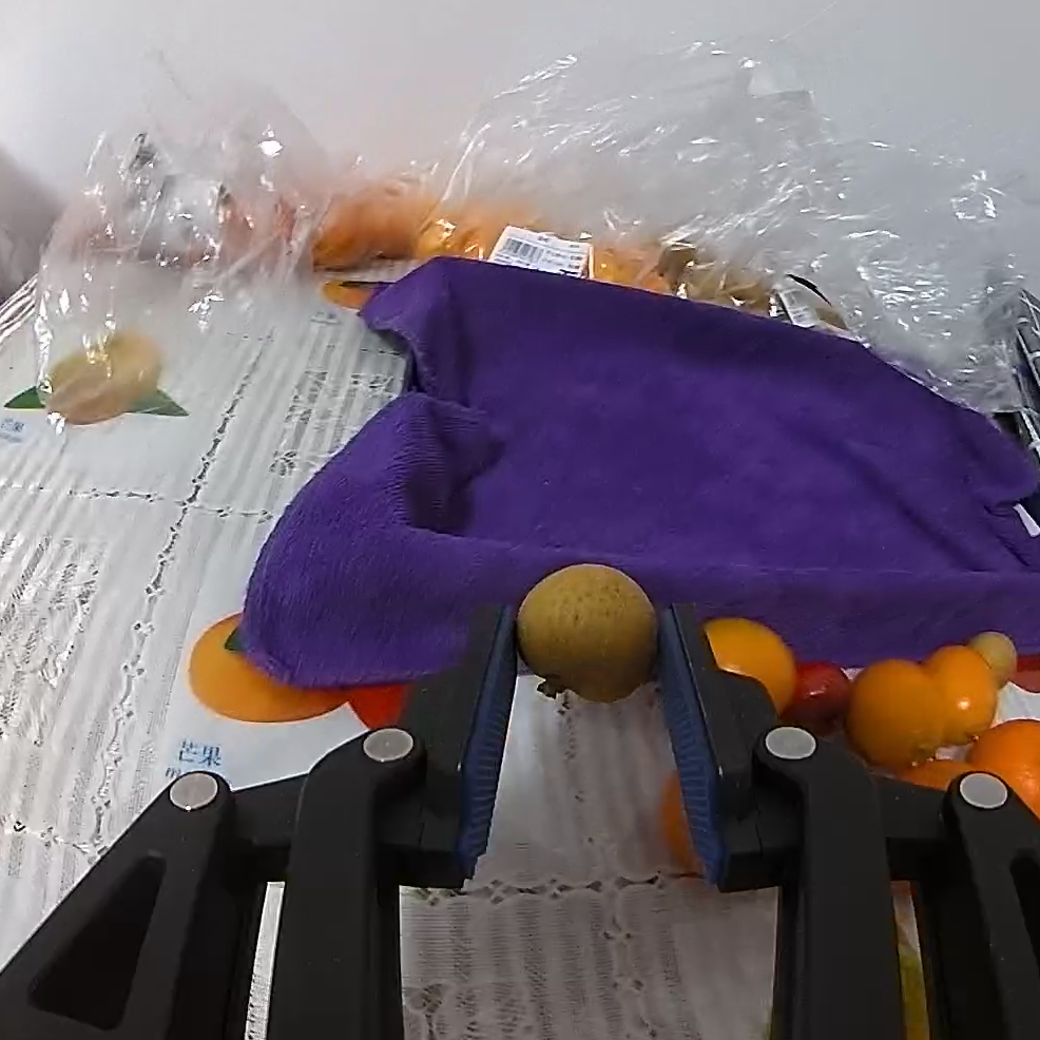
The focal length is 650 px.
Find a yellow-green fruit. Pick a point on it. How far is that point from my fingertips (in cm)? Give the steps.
Where the fingertips would meet: pixel (584, 623), depth ≈ 13.1 cm
Yellow-green fruit: pixel (586, 620), depth ≈ 11.2 cm
Ahead = object depth - fingertip depth = 11.2 - 13.1 = -1.9 cm
Right of the fingertips ≈ 0.0 cm
Down from the fingertips ≈ -0.5 cm
Total distance = sqrt(ahead^2 + right^2 + down^2) = sqrt((-1.9)^2 + 0.0^2 + (-0.5)^2) = 2.0 cm
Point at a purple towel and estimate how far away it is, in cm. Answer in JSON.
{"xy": [745, 463], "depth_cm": 28.9}
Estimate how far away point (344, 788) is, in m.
0.07
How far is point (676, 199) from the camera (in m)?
0.43
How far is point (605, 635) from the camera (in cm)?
11.2
